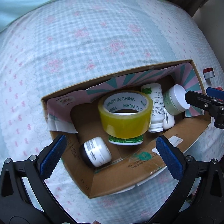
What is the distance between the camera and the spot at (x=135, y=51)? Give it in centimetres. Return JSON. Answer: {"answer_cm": 26.2}
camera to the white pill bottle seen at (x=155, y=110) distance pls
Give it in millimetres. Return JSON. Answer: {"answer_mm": 213}
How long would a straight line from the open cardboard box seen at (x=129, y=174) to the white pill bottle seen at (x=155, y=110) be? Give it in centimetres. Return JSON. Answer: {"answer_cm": 13.8}
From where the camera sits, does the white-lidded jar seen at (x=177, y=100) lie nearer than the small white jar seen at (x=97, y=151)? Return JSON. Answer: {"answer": false}
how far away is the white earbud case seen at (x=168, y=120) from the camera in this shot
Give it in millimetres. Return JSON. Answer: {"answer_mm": 239}
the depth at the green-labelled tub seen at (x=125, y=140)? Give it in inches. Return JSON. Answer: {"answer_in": 7.1}
